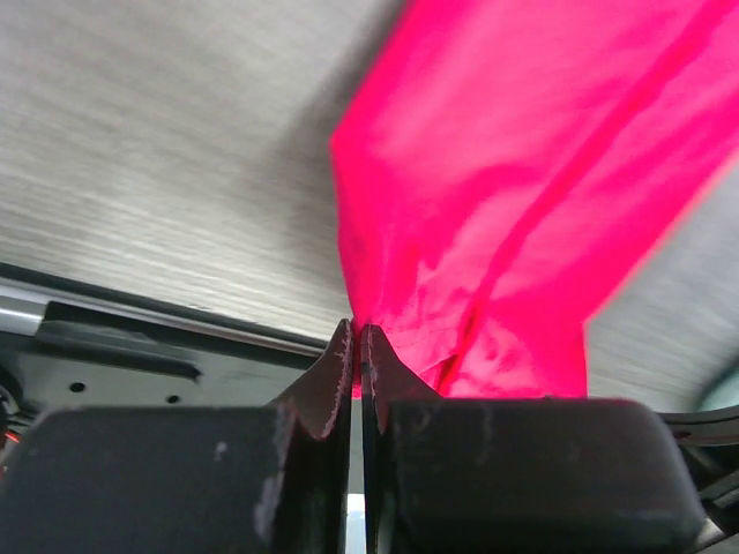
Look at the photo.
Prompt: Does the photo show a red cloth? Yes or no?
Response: yes

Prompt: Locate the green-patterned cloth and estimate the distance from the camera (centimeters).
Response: I can't spot any green-patterned cloth.

